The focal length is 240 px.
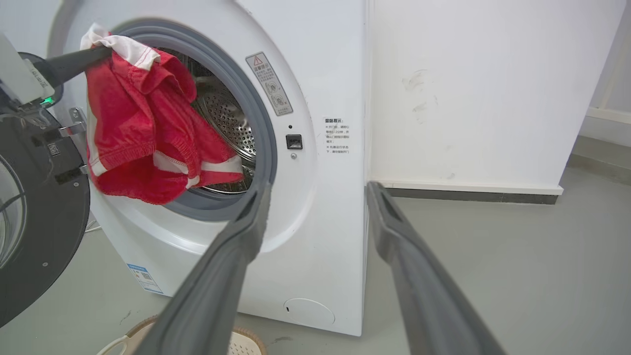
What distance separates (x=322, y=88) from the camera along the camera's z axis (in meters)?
0.283

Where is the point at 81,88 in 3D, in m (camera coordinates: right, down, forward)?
(-0.401, -0.150, 0.399)

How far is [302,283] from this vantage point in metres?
0.479

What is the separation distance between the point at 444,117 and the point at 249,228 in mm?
896

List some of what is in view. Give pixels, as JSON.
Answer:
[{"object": "open door", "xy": [39, 222]}]

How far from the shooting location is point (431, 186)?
0.936 meters

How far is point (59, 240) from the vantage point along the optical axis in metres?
0.428

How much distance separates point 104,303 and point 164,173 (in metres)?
0.657

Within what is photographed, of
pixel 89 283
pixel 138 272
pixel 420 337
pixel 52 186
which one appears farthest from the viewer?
pixel 89 283

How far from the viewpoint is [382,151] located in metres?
0.939

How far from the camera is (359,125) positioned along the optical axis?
0.294 meters

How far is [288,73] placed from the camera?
298mm

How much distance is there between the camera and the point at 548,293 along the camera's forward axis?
22.92 inches

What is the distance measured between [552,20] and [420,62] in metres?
0.350

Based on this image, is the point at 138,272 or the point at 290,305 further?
the point at 138,272

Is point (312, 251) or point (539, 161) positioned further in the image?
point (539, 161)

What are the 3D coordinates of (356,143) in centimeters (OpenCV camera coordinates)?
(5.5, -4.0, 30.7)

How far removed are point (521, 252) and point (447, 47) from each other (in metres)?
0.659
